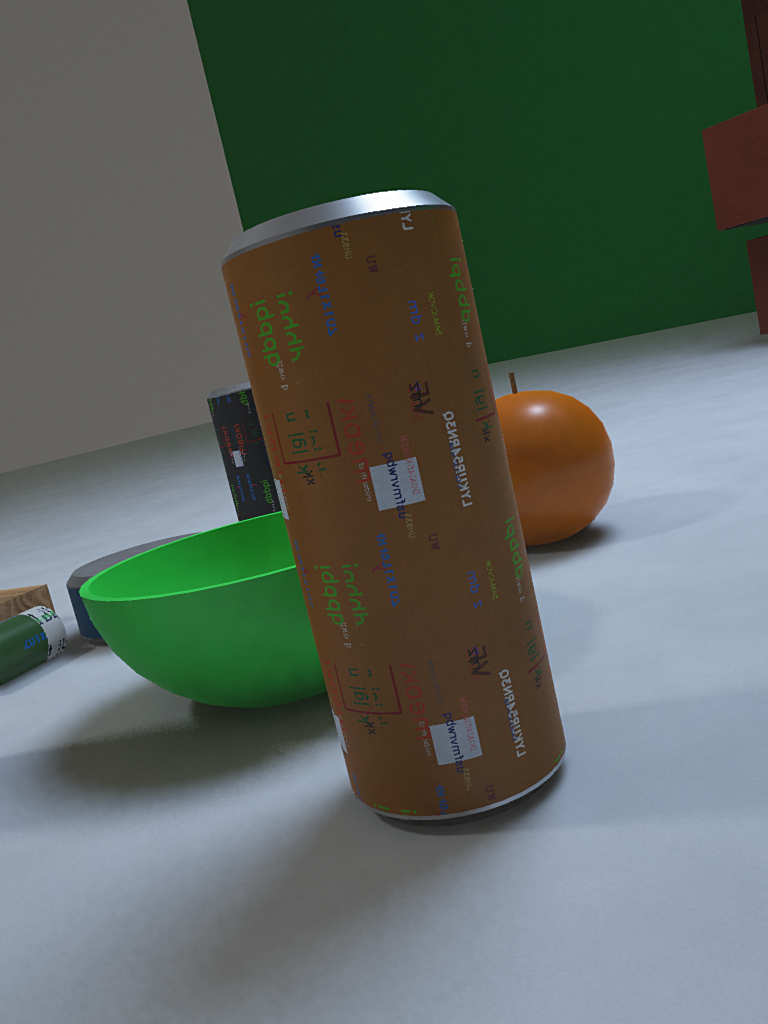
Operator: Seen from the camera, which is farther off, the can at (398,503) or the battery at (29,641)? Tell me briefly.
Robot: It would be the battery.
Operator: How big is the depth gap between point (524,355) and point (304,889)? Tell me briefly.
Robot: Around 136.0 inches, I think.
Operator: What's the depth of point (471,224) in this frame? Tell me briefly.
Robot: Roughly 144.7 inches from the viewpoint.
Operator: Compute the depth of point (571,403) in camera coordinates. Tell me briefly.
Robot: It's 16.0 inches away.
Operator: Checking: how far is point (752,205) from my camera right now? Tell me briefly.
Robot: The depth is 46.8 inches.
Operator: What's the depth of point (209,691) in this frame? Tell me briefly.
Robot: The camera is 10.8 inches from point (209,691).
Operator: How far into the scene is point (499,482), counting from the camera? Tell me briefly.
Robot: Point (499,482) sits about 7.5 inches away.
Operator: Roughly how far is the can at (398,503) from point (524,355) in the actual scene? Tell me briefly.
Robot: Somewhere around 140.3 inches.
